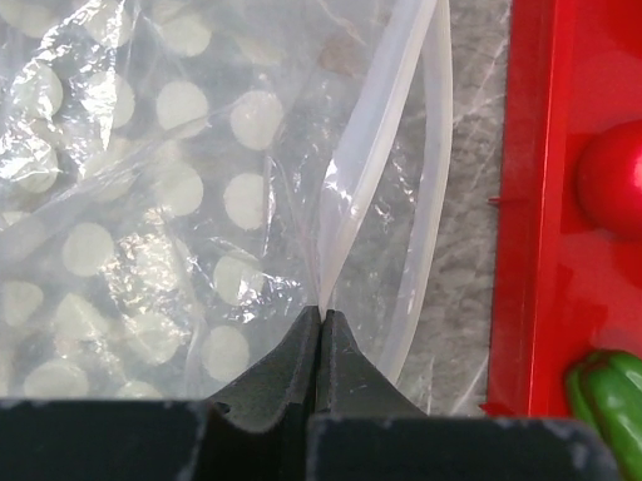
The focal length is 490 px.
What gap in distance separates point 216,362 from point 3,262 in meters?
0.135

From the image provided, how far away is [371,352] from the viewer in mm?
329

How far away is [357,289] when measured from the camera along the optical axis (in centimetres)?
32.6

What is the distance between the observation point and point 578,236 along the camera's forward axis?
349mm

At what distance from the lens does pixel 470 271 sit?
0.341 metres

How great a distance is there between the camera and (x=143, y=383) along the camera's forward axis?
305mm

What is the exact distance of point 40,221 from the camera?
29.0 centimetres

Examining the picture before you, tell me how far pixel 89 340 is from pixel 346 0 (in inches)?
10.38

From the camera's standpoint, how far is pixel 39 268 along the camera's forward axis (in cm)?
29.2

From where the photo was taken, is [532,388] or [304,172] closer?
[532,388]

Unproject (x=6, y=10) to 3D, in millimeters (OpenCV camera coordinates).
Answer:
(-173, -126, 283)

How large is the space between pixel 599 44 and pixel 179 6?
0.286 metres

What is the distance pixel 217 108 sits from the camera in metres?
0.305

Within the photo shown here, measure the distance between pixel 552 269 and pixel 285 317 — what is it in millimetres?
163

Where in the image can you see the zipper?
(379, 122)

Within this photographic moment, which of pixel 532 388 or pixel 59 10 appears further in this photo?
pixel 59 10

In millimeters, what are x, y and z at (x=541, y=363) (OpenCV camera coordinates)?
(125, 70, 268)

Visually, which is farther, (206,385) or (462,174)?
(462,174)
